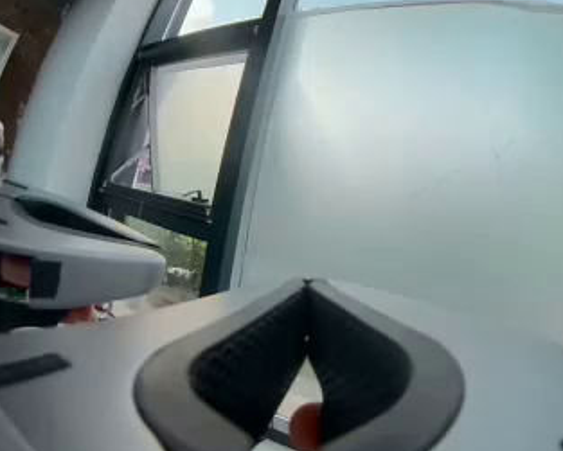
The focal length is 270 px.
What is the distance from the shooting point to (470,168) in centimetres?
66.8

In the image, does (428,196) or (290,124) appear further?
(290,124)

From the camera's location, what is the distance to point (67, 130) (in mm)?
1103

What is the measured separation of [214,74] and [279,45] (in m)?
0.408

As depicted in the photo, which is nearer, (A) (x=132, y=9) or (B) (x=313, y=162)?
(B) (x=313, y=162)

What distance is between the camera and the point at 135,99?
131.0 cm

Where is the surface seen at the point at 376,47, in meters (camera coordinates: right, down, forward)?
(0.337, -0.626, 0.786)

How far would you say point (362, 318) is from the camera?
89 mm

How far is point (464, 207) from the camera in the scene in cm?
67.8

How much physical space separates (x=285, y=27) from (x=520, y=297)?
127.0 cm

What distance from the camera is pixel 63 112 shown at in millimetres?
1086

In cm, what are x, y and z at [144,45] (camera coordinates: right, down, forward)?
(-81.3, -96.1, 124.6)

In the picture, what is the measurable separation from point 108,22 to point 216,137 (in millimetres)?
895

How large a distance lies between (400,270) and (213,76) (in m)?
1.170

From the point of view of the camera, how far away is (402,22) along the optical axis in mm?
741

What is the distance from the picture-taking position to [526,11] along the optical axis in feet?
1.730

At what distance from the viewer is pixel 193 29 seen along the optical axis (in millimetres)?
1268

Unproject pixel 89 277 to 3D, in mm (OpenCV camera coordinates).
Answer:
(-89, 28, 118)

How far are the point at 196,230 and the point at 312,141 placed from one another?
1.710ft

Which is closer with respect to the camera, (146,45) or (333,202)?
(333,202)

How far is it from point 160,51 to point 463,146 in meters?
1.457
